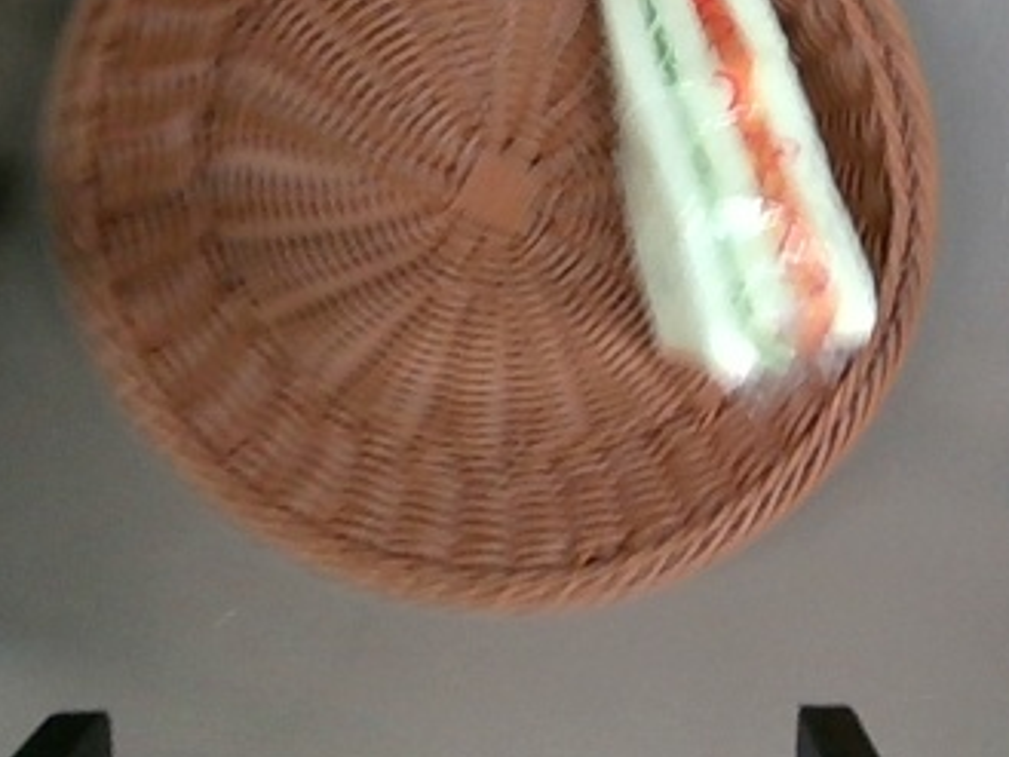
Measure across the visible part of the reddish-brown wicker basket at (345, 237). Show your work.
Physical span ≈ 28.7 cm
Edge pixels: (50, 179), (936, 179)
Span in the image = 936 - 50 = 886 px
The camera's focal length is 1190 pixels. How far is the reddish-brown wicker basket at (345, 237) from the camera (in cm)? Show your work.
Distance = focal length × physical span / span in the image = 1190 × 28.7 / 886 = 38.5 cm
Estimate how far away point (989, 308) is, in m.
0.45
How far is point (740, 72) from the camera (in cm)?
35.9
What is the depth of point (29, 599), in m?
0.49
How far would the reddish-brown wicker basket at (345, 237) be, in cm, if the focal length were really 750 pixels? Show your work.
Distance = focal length × physical span / span in the image = 750 × 28.7 / 886 = 24.3 cm
